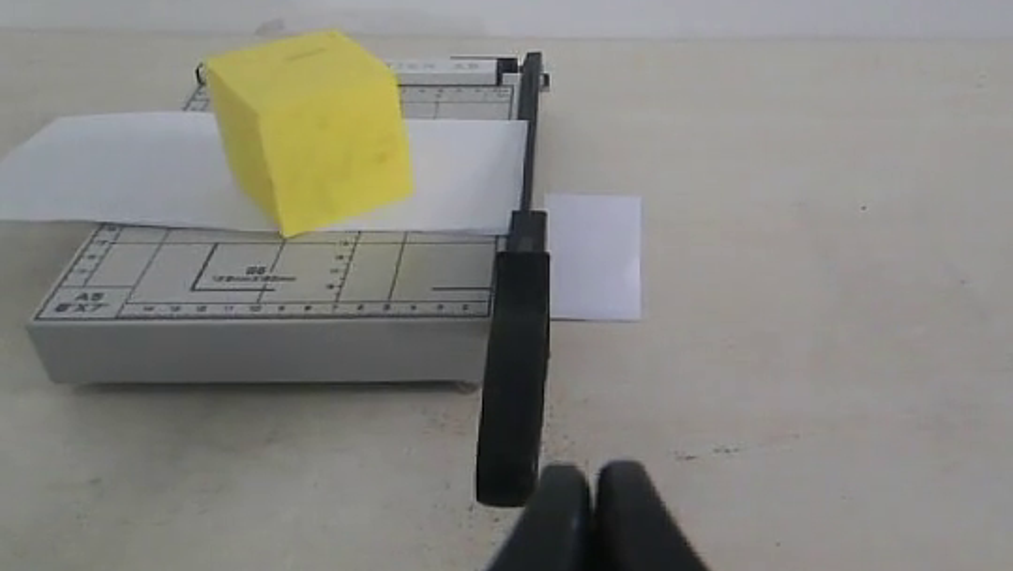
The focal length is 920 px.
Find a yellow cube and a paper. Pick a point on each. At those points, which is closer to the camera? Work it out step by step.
Yellow cube: pixel (306, 106), depth ≈ 37.1 cm
Paper: pixel (593, 231), depth ≈ 47.0 cm
Depths: 37.1 < 47.0
Closer to the camera: yellow cube
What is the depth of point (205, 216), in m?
0.409
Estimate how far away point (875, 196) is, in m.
0.496
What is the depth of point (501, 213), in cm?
41.3
